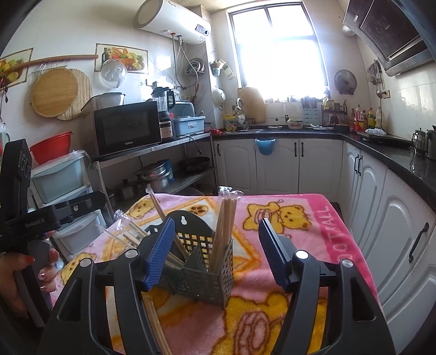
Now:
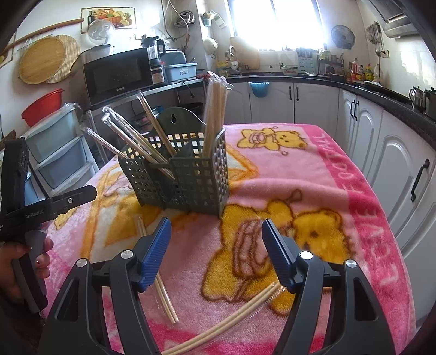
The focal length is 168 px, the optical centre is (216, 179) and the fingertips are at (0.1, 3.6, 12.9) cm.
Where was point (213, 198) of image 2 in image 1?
[219, 297]
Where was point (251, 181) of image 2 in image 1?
[254, 273]
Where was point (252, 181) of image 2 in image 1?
[255, 273]
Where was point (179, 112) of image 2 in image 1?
[190, 215]
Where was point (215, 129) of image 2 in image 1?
[224, 240]
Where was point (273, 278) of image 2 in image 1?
out of view
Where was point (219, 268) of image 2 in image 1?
[222, 351]
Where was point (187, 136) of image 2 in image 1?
[196, 237]
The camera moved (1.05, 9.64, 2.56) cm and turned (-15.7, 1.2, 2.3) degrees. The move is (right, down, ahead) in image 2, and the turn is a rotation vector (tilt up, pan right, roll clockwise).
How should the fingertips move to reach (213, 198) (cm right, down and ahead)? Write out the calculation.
Same point in image 1: (219, 297)
Lens distortion: too large to triangulate
Depth ≈ 24.5 cm
Right of the camera = (x - centre x) · depth / focal length = (213 - 216) · 24.5 / 168 = -0.4 cm
Down from the camera = (y - centre y) · depth / focal length = (198 - 179) · 24.5 / 168 = 2.8 cm
From the fingertips = (right, down, depth) - fingertips = (-0.4, 2.8, 24.5) - (0.1, 3.6, 12.9) = (-0.5, -0.8, 11.6) cm
Between the fingers? no
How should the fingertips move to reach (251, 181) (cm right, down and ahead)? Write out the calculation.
Same point in image 1: (254, 273)
Lens distortion: too large to triangulate
Depth ≈ 30.8 cm
Right of the camera ≈ 6.6 cm
Down from the camera ≈ 0.3 cm
From the fingertips = (right, down, depth) - fingertips = (6.6, 0.3, 30.8) - (0.1, 3.6, 12.9) = (6.5, -3.3, 17.9) cm
Between the fingers? no
